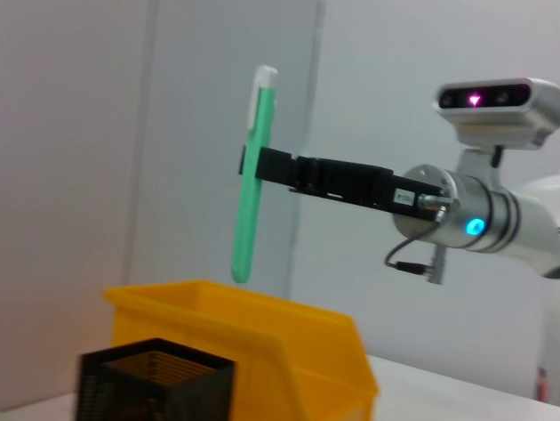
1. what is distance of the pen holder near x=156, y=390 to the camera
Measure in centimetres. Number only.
29.8
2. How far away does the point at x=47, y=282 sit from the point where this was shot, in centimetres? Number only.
50.9
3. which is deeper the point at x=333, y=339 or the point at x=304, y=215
point at x=304, y=215
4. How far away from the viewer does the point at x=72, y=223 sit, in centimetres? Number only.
52.6
